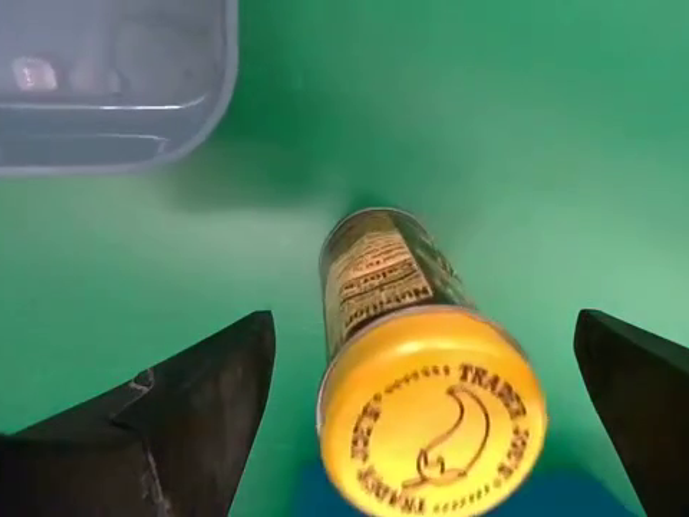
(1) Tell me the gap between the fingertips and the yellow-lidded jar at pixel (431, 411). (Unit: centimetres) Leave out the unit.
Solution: 2.2
